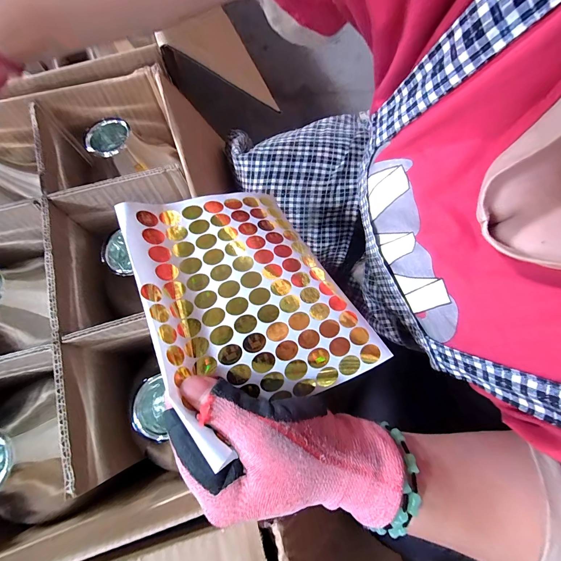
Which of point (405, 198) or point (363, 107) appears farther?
point (363, 107)

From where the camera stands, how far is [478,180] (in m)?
0.184

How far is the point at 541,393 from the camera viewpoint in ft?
0.530

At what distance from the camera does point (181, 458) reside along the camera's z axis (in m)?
0.141

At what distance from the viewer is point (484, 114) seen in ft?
0.547

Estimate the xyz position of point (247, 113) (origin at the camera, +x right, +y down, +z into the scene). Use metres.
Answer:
(-0.093, -0.470, 0.808)

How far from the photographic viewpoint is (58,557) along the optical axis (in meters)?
0.191

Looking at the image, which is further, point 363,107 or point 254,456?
point 363,107

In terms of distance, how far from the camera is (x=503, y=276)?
0.578 ft

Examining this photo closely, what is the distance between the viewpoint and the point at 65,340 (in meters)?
0.238

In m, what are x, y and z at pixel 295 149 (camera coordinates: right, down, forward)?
(0.016, -0.144, 0.315)

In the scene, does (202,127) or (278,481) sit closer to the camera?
(278,481)

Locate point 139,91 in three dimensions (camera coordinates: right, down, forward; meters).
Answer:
(-0.173, -0.231, 0.352)

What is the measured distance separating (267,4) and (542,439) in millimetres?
359

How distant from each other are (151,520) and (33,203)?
0.299 m

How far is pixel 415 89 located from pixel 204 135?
0.297 meters

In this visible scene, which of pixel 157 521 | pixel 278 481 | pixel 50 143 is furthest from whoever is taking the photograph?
pixel 50 143

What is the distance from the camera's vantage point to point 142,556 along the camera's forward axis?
18.9cm

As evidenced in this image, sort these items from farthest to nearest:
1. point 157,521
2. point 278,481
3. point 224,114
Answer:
point 224,114, point 157,521, point 278,481

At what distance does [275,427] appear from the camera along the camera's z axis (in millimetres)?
141

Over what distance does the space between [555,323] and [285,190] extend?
0.814 ft

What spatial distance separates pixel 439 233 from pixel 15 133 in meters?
0.484

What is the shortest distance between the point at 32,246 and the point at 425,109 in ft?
1.359
